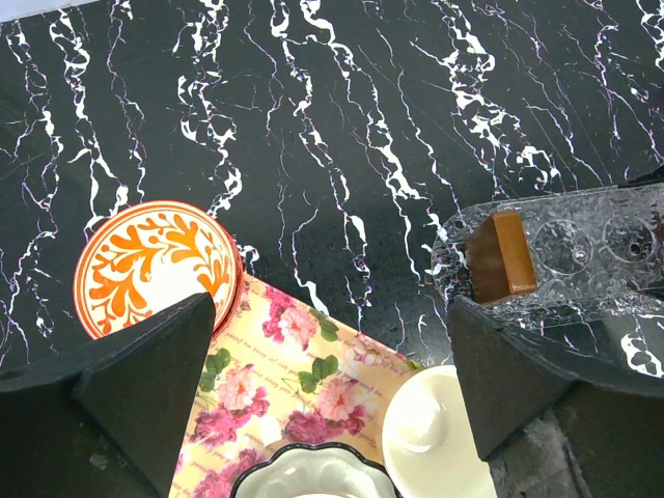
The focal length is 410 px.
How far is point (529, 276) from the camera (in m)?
0.272
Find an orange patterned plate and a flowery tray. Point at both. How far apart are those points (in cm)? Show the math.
Orange patterned plate: at (156, 266), depth ≈ 32.7 cm
Flowery tray: at (301, 363), depth ≈ 33.3 cm
Offset in the image plane ≈ 14.2 cm
Depth offset = 33.3 − 32.7 = 0.6 cm
Straight-line distance = √(offset in the image plane² + depth offset²) = √(14.2² + 0.6²) = 14.2 cm
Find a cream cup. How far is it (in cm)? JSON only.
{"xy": [426, 425], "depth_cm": 27.2}
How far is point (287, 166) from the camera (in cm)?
38.7
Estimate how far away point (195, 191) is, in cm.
38.1
